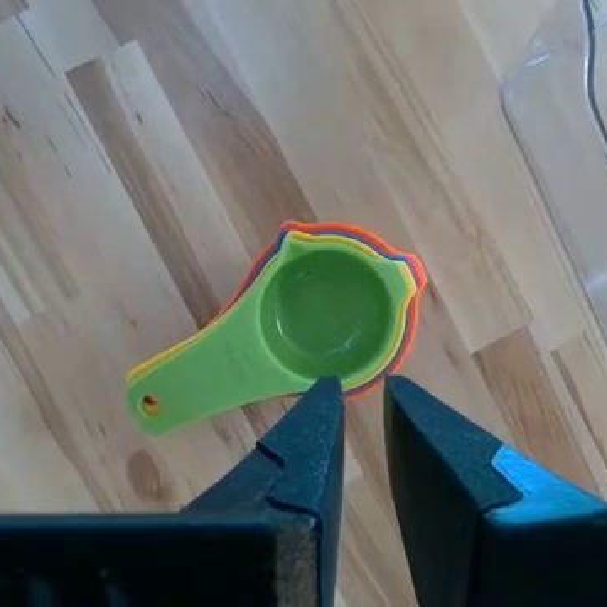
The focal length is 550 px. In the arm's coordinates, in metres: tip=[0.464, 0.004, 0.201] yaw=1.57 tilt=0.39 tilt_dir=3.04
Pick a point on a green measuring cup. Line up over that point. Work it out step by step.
Green measuring cup: pixel (312, 326)
Going straight down, the gripper lands at: (326, 353)
Gap right in the image ≈ -0.006 m
Gap up in the image ≈ 0.013 m
Image right, in the arm's axes = (cos(yaw), sin(yaw)) = (cos(1.57), sin(1.57)) = (0.001, 1.000)
Image up, in the arm's axes = (-sin(yaw), cos(yaw)) = (-1.000, 0.001)
Move = gap right × image right + gap up × image up = -0.006 × (0.001, 1.000) + 0.013 × (-1.000, 0.001) = (-0.013, -0.006) m
Target = tip + move = (0.464, 0.004) + (-0.013, -0.006) = (0.451, -0.002) m
Distance to move = √((-0.013)² + (-0.006)²) = 0.014 m
Already lined up (within 0.02 m)? 0.014 < 0.02, so yes
